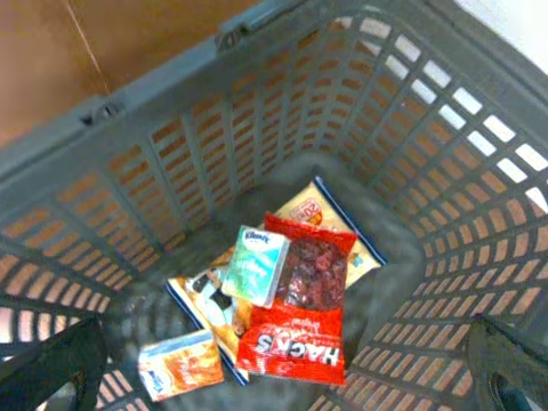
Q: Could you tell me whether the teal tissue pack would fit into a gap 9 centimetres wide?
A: Yep.
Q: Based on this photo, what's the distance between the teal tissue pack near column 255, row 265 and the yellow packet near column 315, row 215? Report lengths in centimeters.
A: I get 11.1 centimetres.
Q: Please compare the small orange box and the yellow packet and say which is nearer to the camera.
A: That's the small orange box.
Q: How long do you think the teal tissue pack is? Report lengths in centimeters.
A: Roughly 7.0 centimetres.
